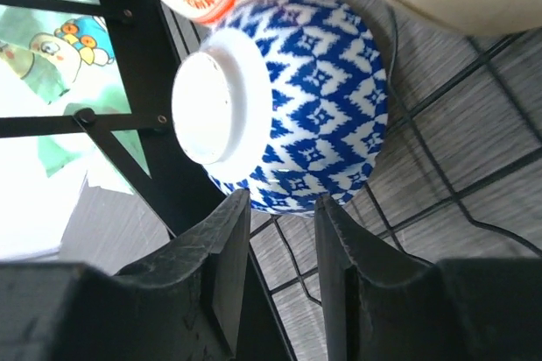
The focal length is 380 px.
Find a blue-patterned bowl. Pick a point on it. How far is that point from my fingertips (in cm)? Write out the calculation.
Where the fingertips would meet: pixel (281, 201), depth ≈ 14.9 cm
Blue-patterned bowl: pixel (278, 89), depth ≈ 14.7 cm
Forward = object depth - fingertip depth = 14.7 - 14.9 = -0.2 cm
Right of the fingertips ≈ -0.1 cm
Down from the fingertips ≈ -4.3 cm
Distance = √(forward² + right² + down²) = √((-0.2)² + (-0.1)² + (-4.3)²) = 4.3 cm
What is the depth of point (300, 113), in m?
0.146
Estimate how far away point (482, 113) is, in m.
0.153
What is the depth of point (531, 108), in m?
0.140
